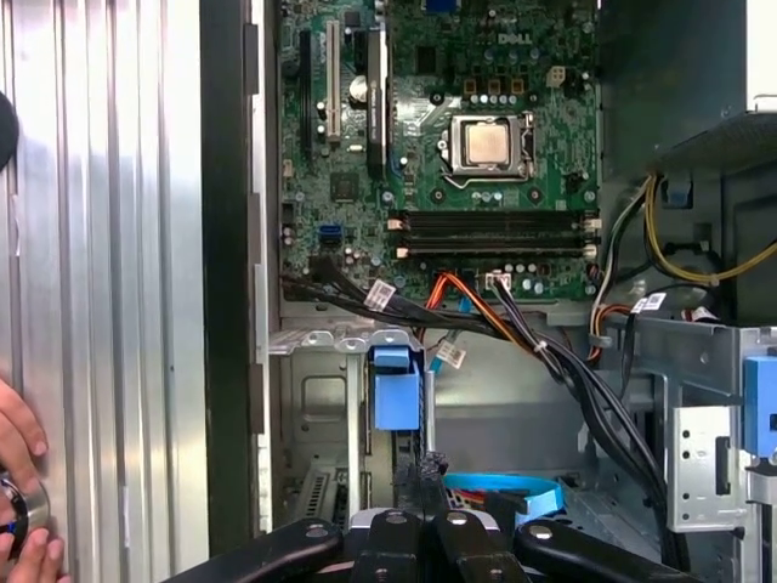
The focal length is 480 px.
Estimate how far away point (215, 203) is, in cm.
20.8
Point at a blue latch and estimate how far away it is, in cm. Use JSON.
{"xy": [397, 379], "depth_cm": 23.0}
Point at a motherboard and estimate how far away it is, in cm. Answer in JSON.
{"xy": [438, 122], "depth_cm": 36.9}
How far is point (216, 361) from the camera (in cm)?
20.9
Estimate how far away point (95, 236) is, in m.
0.378
